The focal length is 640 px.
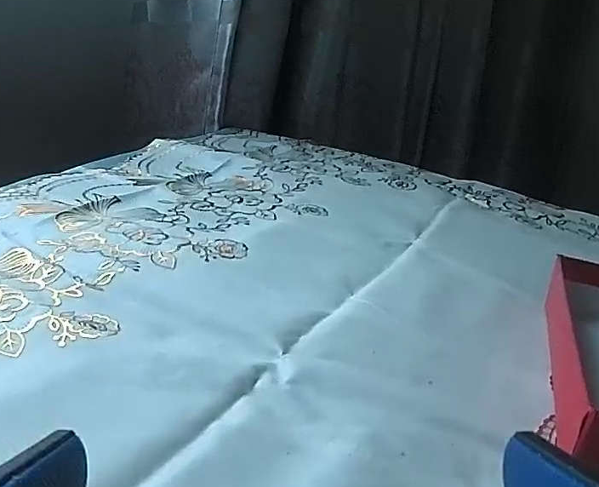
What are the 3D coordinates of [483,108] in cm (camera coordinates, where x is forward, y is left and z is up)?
(116.0, -35.0, 26.0)

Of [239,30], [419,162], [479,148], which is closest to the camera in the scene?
[239,30]

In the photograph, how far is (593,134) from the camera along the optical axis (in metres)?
1.219

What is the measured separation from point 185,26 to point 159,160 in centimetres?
25.9

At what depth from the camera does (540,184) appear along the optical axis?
1.312 meters

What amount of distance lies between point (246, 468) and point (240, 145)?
1.595 ft

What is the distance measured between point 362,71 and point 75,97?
38.3 centimetres

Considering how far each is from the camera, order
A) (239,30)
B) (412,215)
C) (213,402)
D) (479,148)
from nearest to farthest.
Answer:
(213,402) < (412,215) < (239,30) < (479,148)

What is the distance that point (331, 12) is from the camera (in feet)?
2.438

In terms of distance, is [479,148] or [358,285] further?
[479,148]

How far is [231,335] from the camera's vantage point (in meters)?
0.296

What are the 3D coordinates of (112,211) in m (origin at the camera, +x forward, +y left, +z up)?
(0.429, 0.130, 0.023)

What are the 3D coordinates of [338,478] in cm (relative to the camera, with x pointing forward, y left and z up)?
(21.3, -1.4, -8.2)

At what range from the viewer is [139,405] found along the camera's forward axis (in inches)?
9.36

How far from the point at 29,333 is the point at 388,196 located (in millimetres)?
343

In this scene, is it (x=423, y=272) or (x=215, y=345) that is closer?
(x=215, y=345)

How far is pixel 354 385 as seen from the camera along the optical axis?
0.269 m

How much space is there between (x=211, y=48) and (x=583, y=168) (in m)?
0.877

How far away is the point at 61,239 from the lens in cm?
37.2

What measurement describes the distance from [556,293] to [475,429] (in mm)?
120

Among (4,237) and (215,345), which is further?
(4,237)

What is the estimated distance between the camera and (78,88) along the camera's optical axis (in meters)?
0.788

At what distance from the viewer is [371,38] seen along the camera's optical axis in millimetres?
825
